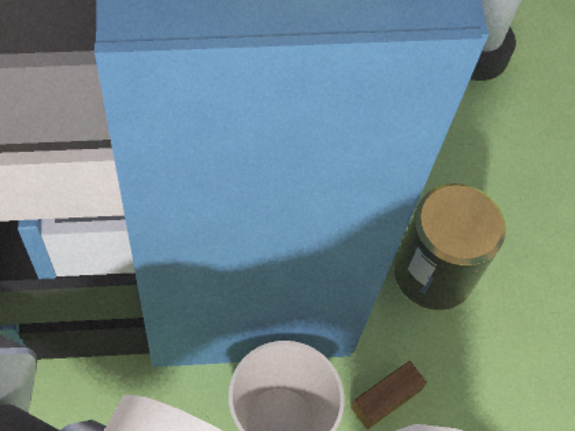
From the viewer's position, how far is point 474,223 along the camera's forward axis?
2.504ft

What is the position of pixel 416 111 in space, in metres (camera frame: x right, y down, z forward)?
(0.065, -0.052, 0.464)

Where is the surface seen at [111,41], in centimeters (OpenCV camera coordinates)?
(-7.7, -7.6, 40.0)

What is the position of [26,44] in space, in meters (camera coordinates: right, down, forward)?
(-0.144, -0.095, 0.501)

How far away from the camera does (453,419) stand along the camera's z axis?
0.803 meters

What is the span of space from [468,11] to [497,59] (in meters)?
0.533

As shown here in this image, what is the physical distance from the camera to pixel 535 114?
0.949m

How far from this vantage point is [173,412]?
0.477 metres

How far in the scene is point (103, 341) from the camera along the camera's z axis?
764mm

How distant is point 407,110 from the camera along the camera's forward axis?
0.462 meters

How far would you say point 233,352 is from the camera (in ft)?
2.573

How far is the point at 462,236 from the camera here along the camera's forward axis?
757 mm

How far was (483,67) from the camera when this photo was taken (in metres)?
0.937
